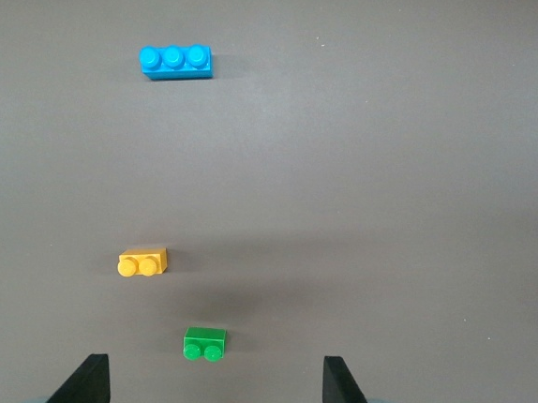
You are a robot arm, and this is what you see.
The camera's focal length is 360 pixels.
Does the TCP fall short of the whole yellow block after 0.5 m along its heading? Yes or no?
No.
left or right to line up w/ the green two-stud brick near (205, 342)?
Confirmed: left.
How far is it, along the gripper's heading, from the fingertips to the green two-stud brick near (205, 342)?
About 0.387 m along the axis.
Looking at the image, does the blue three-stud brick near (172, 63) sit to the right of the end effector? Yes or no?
No.
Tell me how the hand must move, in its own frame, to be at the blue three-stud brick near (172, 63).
The gripper should go 0.082 m left, 0.253 m up and 0.344 m forward.
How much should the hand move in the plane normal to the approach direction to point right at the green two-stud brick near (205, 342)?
The sideways and vertical offset from the gripper's axis to the green two-stud brick near (205, 342) is 0.045 m left and 0.151 m down.
